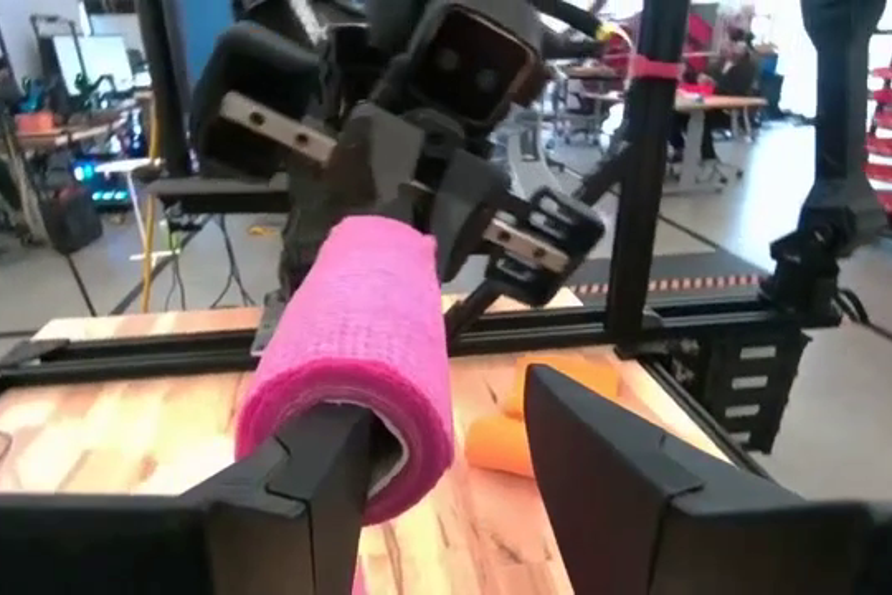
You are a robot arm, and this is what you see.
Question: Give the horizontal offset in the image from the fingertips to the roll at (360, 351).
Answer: Left: 1.7 centimetres

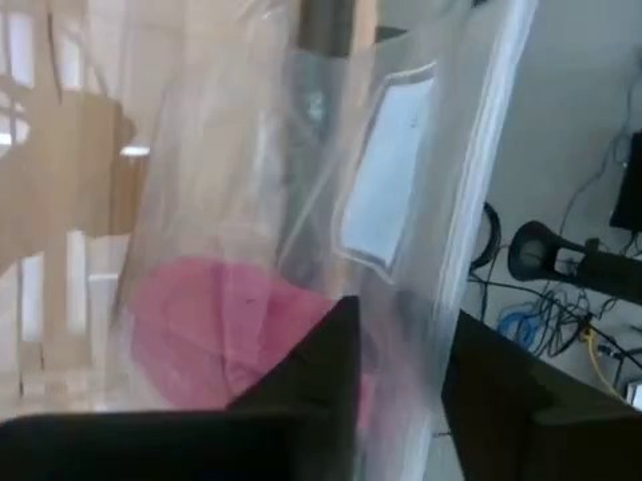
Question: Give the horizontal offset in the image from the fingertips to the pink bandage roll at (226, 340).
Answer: Left: 6.2 centimetres

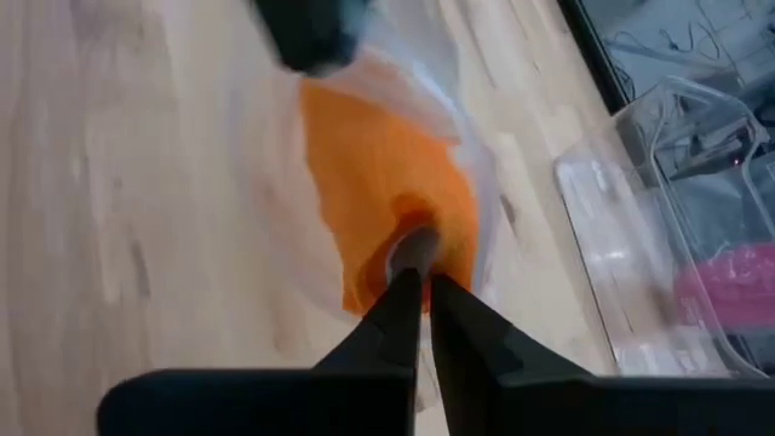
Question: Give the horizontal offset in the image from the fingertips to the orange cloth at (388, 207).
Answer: Left: 1.1 centimetres

